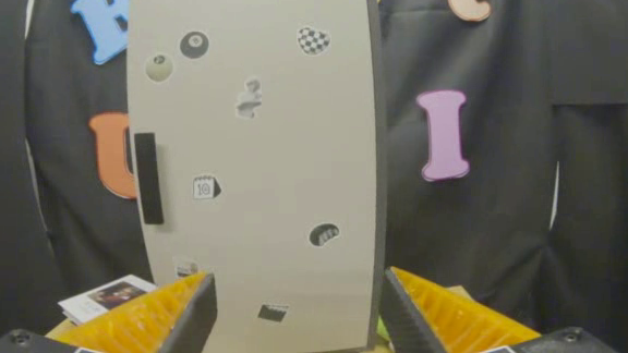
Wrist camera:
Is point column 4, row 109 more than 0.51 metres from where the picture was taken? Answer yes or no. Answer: yes
